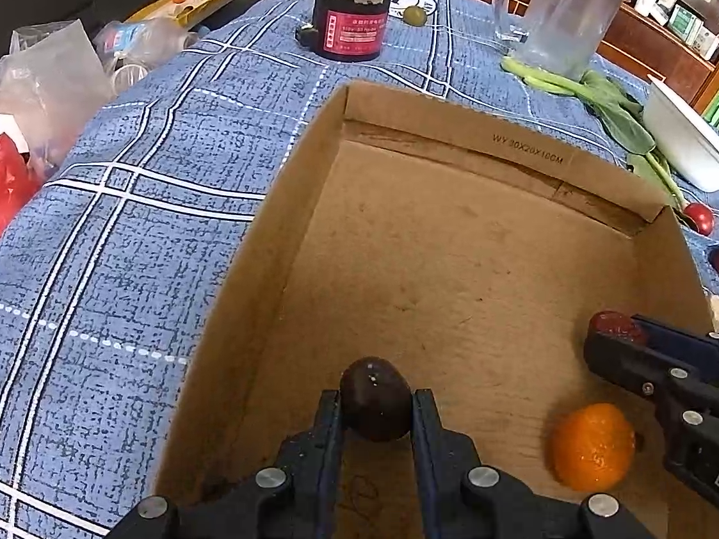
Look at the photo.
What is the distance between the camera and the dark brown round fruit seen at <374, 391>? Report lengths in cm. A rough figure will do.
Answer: 11 centimeters
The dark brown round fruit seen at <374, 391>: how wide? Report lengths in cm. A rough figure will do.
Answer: 2 centimeters
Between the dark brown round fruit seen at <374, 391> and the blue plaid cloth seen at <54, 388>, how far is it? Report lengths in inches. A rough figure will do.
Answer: 5 inches
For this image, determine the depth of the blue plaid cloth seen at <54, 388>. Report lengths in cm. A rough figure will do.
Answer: 11 centimeters
